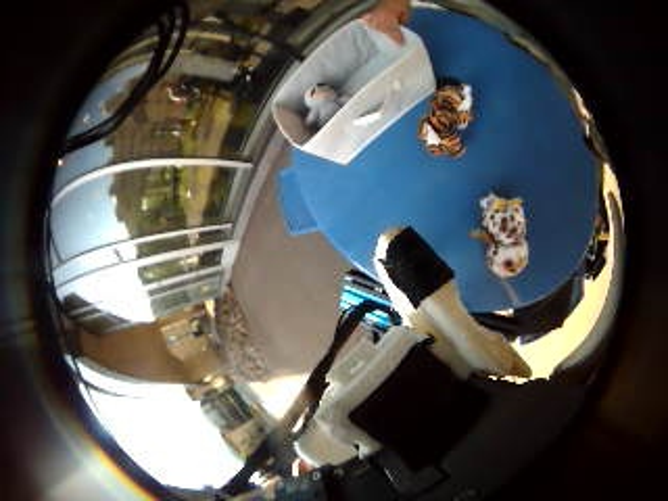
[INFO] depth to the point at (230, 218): 2186 millimeters
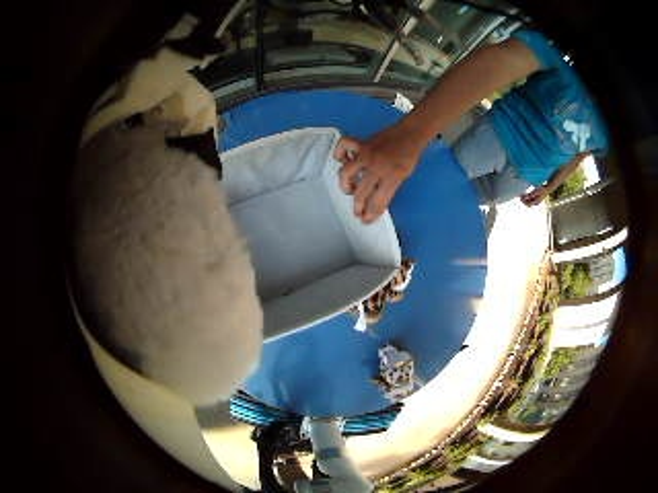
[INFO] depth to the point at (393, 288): 274 millimeters
